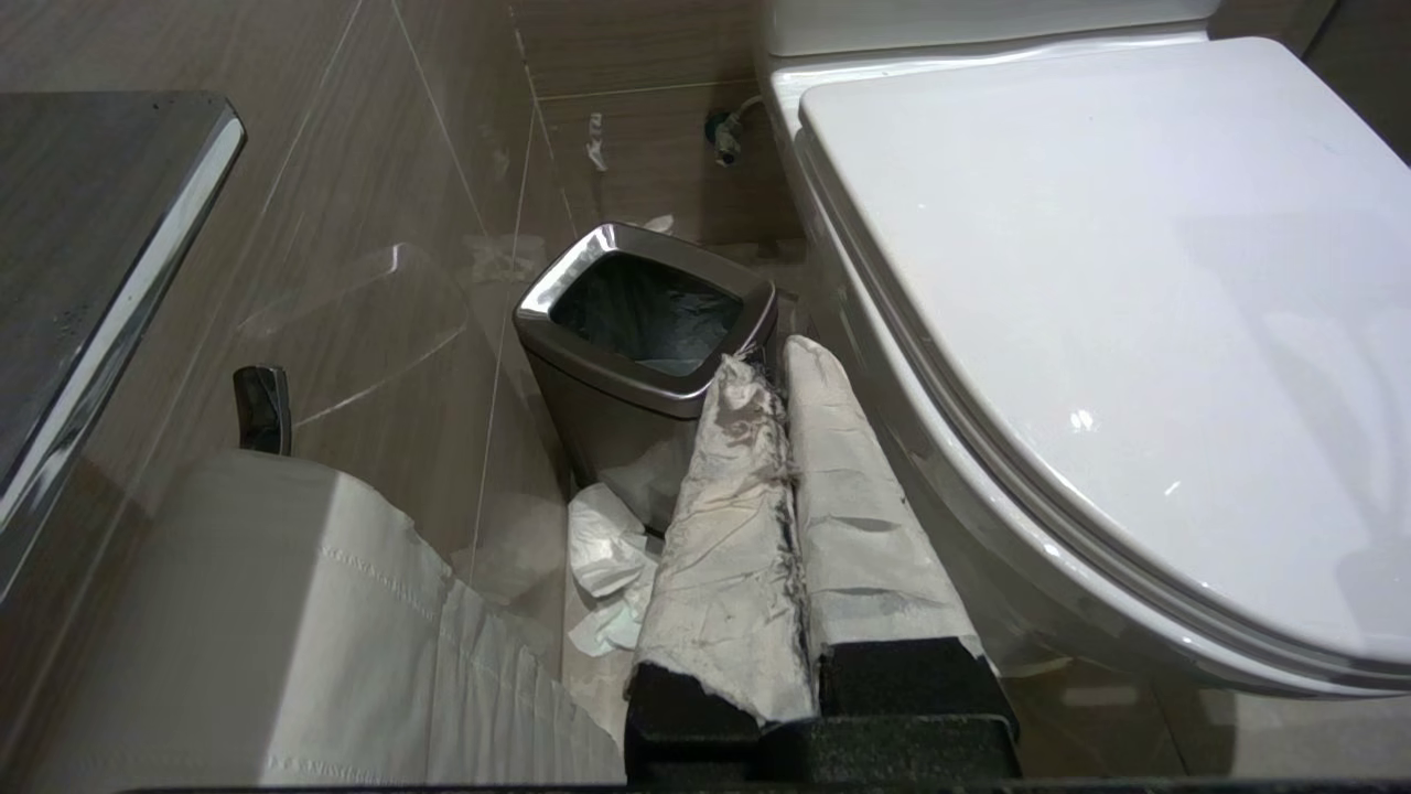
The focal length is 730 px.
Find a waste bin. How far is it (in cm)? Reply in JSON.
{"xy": [634, 312], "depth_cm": 80.6}
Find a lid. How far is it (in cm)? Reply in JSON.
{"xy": [1124, 211], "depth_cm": 48.8}
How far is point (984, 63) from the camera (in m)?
0.631
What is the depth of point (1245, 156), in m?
0.506
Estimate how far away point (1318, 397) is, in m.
0.400
